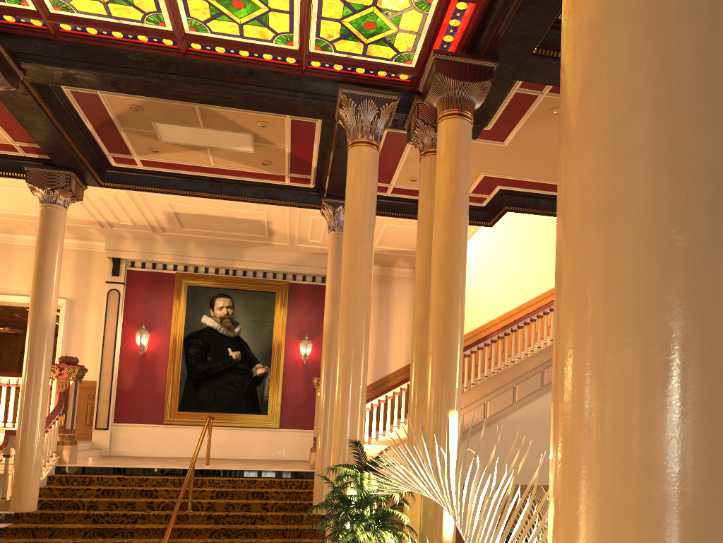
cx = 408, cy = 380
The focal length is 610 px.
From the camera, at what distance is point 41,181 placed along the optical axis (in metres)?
8.90

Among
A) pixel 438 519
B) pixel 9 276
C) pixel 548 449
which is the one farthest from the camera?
pixel 9 276

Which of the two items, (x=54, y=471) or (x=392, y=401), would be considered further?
(x=392, y=401)

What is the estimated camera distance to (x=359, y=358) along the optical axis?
21.4 ft

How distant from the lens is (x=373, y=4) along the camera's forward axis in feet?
18.8

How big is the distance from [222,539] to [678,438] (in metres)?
8.58

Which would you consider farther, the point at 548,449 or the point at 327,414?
the point at 548,449

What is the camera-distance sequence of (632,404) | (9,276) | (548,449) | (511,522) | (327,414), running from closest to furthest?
(632,404) < (511,522) < (327,414) < (548,449) < (9,276)

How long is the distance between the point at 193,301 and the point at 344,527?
33.3 ft

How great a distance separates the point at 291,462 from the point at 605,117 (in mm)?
12757

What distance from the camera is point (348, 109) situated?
6.67m

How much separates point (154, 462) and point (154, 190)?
483cm

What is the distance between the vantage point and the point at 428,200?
269 inches

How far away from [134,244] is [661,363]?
14459mm

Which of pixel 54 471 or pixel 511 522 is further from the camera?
pixel 54 471

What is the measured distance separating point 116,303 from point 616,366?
14485mm

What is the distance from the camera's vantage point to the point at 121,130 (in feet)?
27.4

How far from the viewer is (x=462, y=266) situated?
236 inches

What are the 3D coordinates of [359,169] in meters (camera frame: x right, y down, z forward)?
(-0.58, -2.30, 6.69)

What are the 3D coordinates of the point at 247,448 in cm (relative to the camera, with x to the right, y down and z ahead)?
(-369, 154, 1403)

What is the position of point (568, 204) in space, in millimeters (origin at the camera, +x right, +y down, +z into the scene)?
(284, -320, 1115)

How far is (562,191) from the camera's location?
1.15 m

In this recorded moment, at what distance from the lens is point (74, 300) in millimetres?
13789
